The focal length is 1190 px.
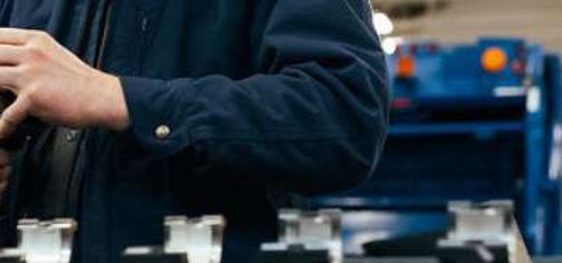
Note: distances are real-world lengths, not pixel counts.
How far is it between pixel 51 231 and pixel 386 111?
1.25ft

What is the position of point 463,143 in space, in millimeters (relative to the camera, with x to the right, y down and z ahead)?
(762, 49, 5004)

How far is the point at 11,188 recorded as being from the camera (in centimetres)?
115

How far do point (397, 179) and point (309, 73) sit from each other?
13.5 feet

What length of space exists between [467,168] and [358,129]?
4.11 metres

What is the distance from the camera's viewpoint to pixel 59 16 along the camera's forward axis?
1205 millimetres

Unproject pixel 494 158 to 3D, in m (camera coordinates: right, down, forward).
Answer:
(0.89, 0.11, 5.02)

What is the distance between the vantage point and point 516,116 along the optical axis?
4.90 m

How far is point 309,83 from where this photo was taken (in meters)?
1.00

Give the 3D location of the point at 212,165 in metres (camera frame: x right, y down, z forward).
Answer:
(-0.06, 0.03, 1.00)

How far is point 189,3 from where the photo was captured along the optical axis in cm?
117

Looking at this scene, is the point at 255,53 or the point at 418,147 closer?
the point at 255,53

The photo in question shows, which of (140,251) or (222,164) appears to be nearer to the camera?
(140,251)

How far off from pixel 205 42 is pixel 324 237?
0.44 m

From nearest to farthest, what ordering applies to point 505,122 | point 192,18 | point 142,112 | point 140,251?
1. point 140,251
2. point 142,112
3. point 192,18
4. point 505,122

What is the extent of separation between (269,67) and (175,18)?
0.13 m

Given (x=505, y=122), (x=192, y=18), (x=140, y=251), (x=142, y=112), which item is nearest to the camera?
(x=140, y=251)

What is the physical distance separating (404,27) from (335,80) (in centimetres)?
1149

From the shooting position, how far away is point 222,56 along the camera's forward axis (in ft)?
3.80

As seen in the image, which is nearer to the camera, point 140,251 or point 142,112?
point 140,251

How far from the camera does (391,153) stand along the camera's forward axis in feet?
16.7

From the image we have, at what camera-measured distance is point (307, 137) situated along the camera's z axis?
0.99 meters

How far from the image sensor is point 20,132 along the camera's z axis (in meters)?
1.02
